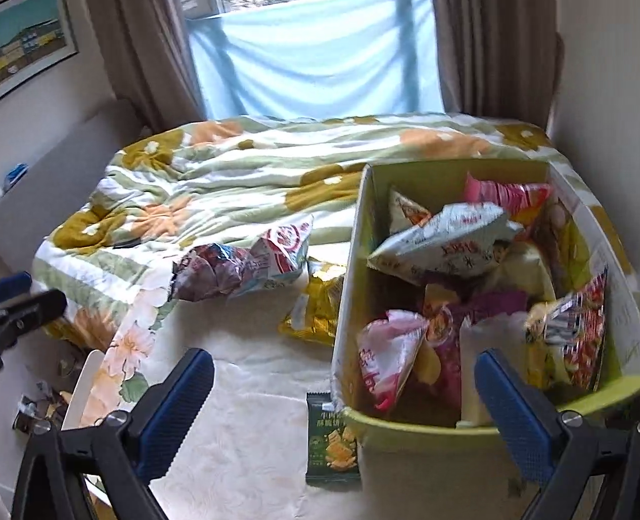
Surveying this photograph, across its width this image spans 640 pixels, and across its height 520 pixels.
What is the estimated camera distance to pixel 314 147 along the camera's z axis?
41.39 inches

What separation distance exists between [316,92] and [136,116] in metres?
1.023

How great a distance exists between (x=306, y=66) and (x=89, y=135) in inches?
44.71

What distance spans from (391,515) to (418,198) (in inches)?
14.38

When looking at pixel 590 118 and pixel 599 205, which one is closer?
pixel 599 205

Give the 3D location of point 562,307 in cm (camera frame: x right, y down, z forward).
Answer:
(21.2, 4.2, 20.8)

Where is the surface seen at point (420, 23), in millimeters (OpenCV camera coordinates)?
(437, -1098, 1067)

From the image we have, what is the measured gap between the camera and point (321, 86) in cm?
140.1

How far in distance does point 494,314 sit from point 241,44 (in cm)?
164.3

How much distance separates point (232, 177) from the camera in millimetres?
1046

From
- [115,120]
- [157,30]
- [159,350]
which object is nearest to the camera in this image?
[159,350]

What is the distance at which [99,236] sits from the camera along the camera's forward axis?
930 mm

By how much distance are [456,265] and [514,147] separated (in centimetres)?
87.8

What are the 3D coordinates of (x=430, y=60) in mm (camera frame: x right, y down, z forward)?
(512, -961, 1194)

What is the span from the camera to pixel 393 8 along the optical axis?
3.426 feet

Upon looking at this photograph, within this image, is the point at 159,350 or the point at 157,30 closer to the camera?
the point at 159,350

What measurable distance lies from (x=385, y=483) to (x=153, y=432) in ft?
0.830

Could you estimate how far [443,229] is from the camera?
26.9cm

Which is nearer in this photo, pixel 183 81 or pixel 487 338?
pixel 487 338

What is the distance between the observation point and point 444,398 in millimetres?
253

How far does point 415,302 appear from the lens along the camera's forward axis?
13.34 inches

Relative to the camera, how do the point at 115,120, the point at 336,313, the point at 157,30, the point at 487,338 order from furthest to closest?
the point at 115,120
the point at 157,30
the point at 336,313
the point at 487,338

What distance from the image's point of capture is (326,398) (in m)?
0.302
